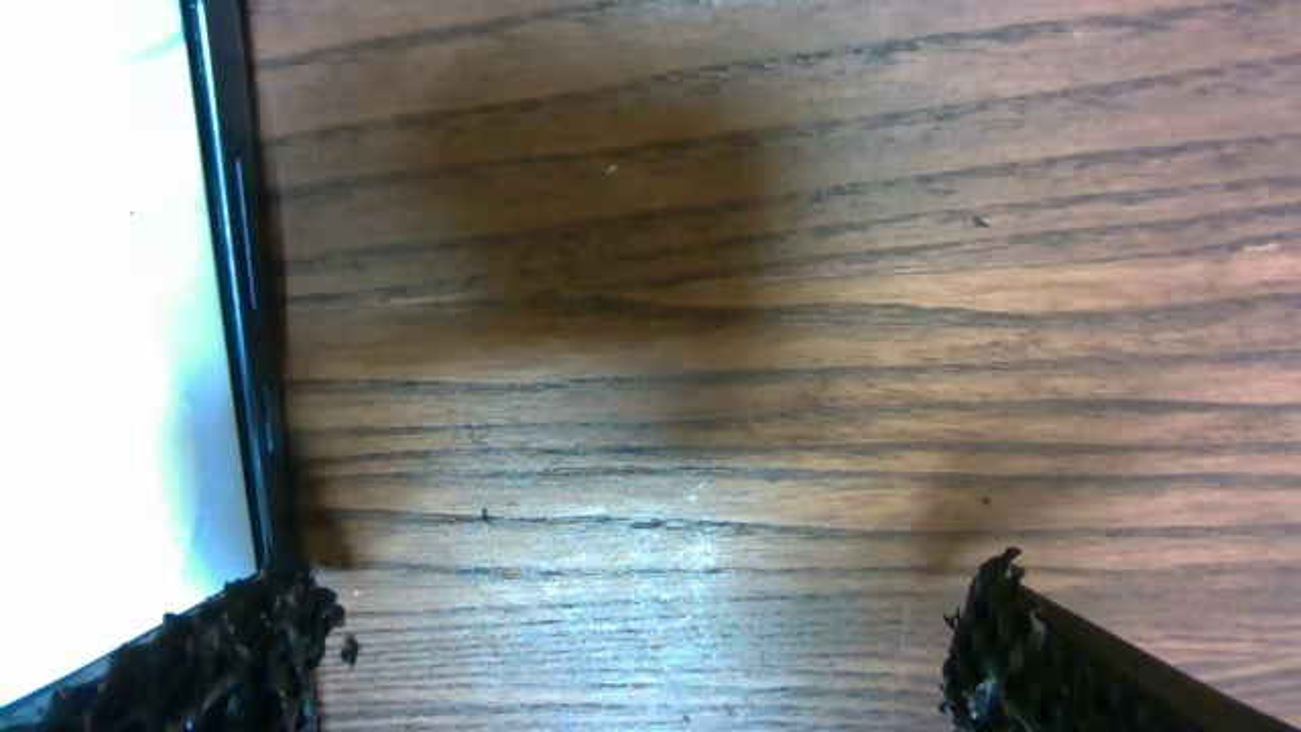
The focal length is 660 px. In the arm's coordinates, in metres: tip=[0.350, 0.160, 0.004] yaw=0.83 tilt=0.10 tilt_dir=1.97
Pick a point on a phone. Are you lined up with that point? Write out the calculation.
Phone: pixel (147, 511)
Where the gripper would land: (640, 551)
Offset right in the picture ≈ -0.078 m
Offset up in the picture ≈ 0.007 m
Picture right, in the arm's axes = (cos(yaw), sin(yaw)) = (cos(0.83), sin(0.83)) = (0.675, 0.738)
Picture up, in the arm's axes = (-sin(yaw), cos(yaw)) = (-0.738, 0.675)
Move = offset right × picture right + offset up × picture up = -0.078 × (0.675, 0.738) + 0.007 × (-0.738, 0.675) = (-0.058, -0.053) m
New position = tip + move = (0.350, 0.160) + (-0.058, -0.053) = (0.292, 0.107) m
Distance to move = √((-0.058)² + (-0.053)²) = 0.079 m
Lined up (within 0.02 m)? 0.079 ≥ 0.02, so no
